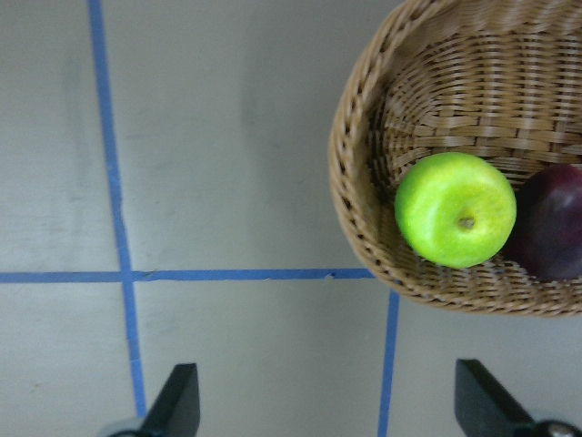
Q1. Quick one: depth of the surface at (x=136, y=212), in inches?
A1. 13.6 inches

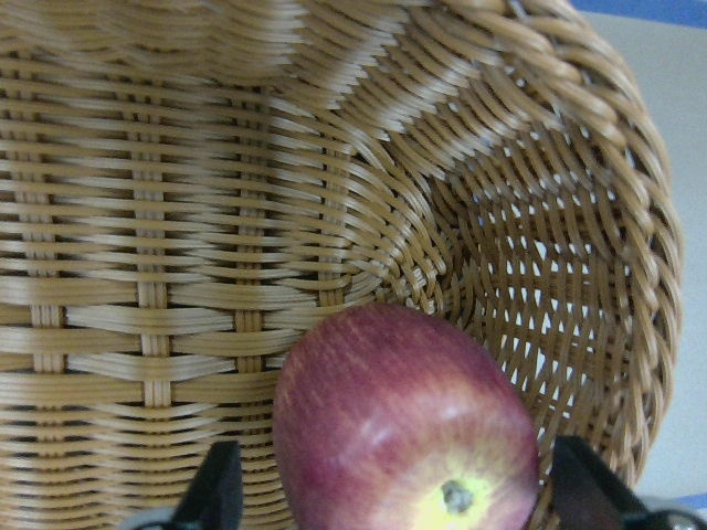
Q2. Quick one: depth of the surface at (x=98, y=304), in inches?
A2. 6.5 inches

